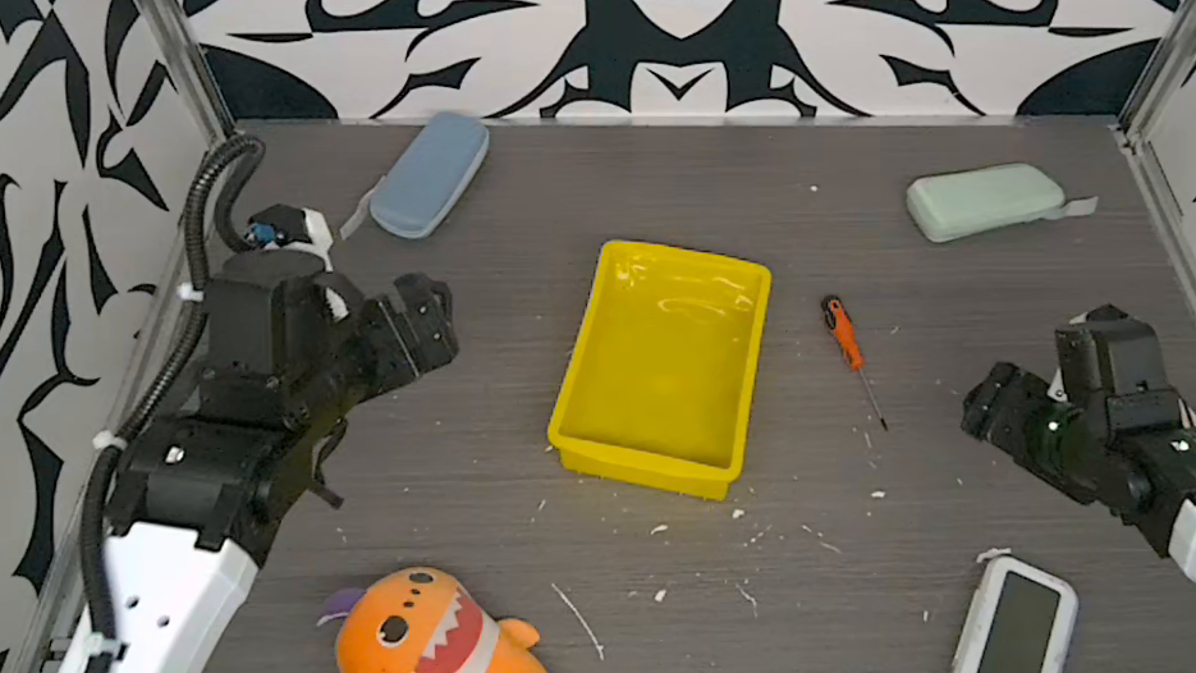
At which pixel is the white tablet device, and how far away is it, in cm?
(1017, 626), 80.3 cm
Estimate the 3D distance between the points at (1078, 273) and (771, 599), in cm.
54.7
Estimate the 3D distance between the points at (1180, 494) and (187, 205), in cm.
58.1
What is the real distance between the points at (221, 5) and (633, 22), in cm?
48.8
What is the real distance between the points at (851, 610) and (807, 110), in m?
0.644
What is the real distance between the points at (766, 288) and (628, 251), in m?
0.156
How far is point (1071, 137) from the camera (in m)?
1.247
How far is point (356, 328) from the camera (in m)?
0.660
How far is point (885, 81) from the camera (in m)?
1.244
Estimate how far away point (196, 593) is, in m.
0.459
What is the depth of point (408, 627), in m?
0.753
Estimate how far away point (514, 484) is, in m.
0.930
